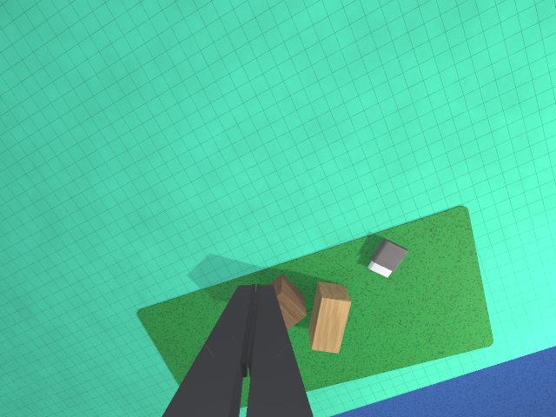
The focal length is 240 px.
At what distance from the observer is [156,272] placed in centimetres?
33.9

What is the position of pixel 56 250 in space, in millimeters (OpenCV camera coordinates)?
(-314, 60, 337)

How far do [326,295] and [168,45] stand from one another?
1.137 feet

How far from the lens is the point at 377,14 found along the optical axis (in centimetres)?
25.1

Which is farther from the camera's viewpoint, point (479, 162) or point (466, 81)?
point (479, 162)

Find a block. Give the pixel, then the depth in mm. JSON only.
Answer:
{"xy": [328, 317], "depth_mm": 302}

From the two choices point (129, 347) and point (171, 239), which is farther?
point (129, 347)

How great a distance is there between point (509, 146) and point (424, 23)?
0.17 metres

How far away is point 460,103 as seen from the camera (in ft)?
0.88

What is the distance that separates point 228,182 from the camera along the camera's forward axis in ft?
0.99

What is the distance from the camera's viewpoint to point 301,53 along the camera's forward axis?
263 millimetres

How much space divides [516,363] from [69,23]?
1889 millimetres

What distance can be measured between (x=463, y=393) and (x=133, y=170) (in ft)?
5.71

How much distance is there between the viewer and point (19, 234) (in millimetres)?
333

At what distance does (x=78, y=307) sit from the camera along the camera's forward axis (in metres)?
0.36

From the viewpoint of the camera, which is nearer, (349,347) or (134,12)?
(134,12)

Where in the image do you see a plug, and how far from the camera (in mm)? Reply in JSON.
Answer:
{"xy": [387, 257], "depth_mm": 306}

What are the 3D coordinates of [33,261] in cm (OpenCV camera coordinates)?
(-35.2, 7.6, 34.3)

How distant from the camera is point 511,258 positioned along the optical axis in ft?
1.03
